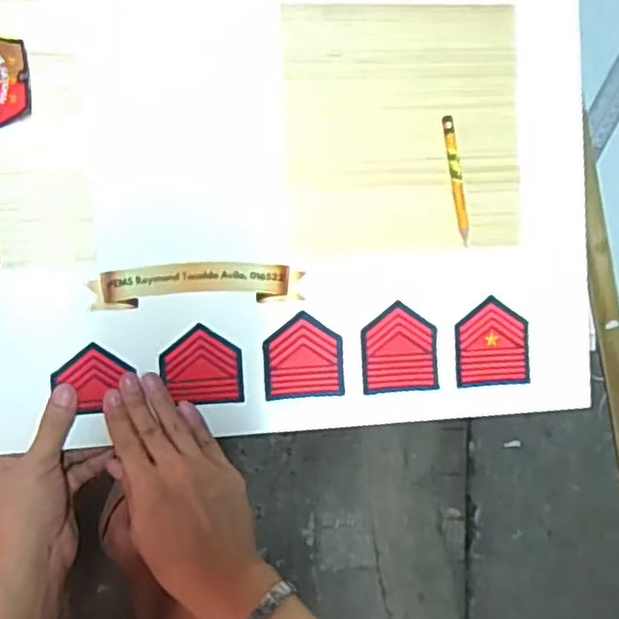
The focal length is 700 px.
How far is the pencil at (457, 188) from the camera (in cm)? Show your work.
Edges: (446, 115), (465, 246)
Real size across the line of sight ≈ 10.7 cm
Size in pixels = sqrt((465 - 446)^2 + (246 - 115)^2) = 132 px
Depth = focal length * real size / size in pixels = 700 * 10.7 / 132 = 56.7 cm
